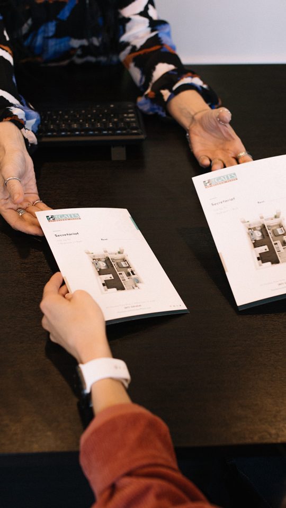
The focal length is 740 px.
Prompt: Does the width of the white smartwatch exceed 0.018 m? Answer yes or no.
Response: yes

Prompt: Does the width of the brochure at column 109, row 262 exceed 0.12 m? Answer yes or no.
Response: yes

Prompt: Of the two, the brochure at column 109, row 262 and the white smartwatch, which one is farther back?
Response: brochure

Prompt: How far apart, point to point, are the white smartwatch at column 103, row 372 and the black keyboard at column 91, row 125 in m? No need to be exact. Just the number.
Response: 0.7

